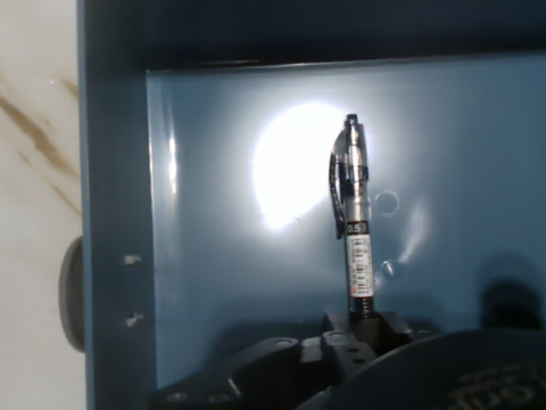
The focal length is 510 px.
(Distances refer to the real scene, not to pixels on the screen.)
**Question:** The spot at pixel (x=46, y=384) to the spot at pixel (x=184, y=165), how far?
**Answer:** approx 0.106 metres

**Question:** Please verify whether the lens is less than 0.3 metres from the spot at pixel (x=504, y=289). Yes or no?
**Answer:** Yes

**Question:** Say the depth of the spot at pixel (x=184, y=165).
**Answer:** I'd estimate 0.221 metres.

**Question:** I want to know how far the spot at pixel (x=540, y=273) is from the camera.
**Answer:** 0.222 metres or so.

